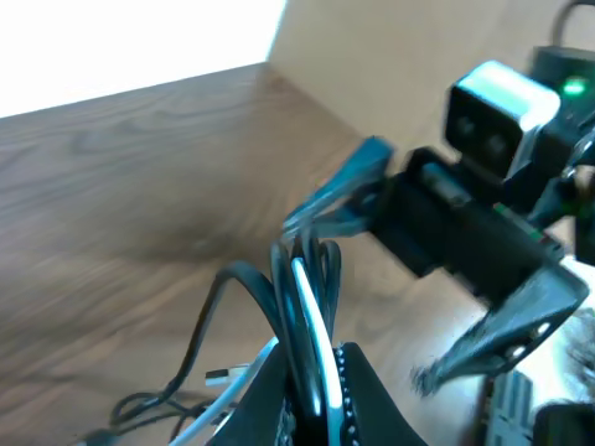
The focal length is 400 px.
### At what distance from the camera does pixel [274, 21] appear? Use a full sentence.
The camera's distance to pixel [274, 21] comes out to 90.6 centimeters.

### which of pixel [66, 424] and pixel [310, 185] does the camera see from farther away
Use a full sentence.
Given pixel [66, 424] and pixel [310, 185], the farther one from the lens is pixel [310, 185].

### What's the depth to pixel [383, 138]? Use a full sentence.
Pixel [383, 138] lies at roughly 92.2 centimeters from the camera.

### For my depth test, please say which of pixel [19, 317] and pixel [489, 234] is the farther object. Use a full sentence.
Of the pair pixel [19, 317] and pixel [489, 234], the one farther out is pixel [19, 317].

### How far apart are pixel [536, 218] and pixel [19, 317] in real space, point to point? Use a full sentence.
Taking depth into account, pixel [536, 218] and pixel [19, 317] are 44.4 centimeters apart.

### So how far away from us is pixel [536, 218] in this picture? Use a full sentence.
By my estimate, pixel [536, 218] is 22.8 centimeters from the camera.

